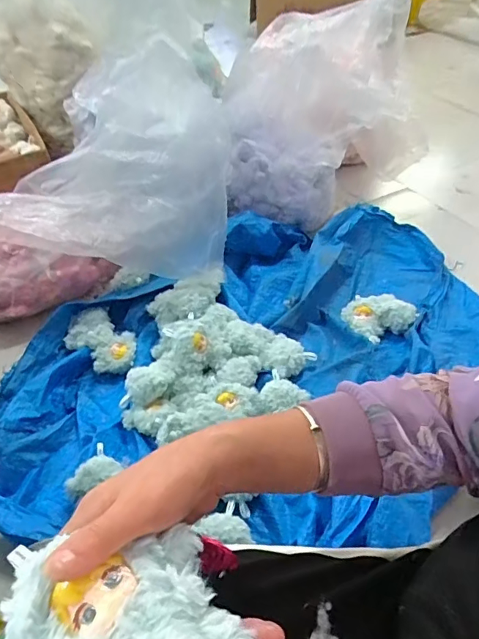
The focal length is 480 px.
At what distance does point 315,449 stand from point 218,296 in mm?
918

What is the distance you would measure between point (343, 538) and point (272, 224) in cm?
86.6

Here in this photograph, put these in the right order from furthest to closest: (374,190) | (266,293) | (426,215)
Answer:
(374,190) > (426,215) > (266,293)

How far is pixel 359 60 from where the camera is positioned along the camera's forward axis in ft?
4.573

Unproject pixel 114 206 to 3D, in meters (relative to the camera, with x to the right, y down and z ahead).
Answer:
(-0.278, -0.248, 1.101)

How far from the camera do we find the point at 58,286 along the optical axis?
3.967 feet

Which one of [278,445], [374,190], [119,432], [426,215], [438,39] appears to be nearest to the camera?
[278,445]

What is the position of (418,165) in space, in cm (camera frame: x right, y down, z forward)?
(56.3, -47.7, 156.3)

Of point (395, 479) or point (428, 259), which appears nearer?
point (395, 479)

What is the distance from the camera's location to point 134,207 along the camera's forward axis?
1.114 metres

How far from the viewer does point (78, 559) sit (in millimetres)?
246

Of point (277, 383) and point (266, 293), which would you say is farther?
point (266, 293)

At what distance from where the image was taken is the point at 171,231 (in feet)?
3.802

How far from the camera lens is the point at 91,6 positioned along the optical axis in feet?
4.321

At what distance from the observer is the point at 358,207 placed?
134.0 centimetres

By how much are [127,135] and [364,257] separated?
676 mm

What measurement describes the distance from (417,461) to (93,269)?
1.107m

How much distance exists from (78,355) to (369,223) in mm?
831

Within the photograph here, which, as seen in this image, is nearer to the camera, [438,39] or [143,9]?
[143,9]

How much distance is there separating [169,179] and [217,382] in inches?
18.31

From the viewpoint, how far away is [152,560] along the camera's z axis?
0.270 metres

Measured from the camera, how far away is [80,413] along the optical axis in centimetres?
105.4

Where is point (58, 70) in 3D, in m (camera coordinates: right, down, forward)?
(-0.525, -0.715, 1.473)
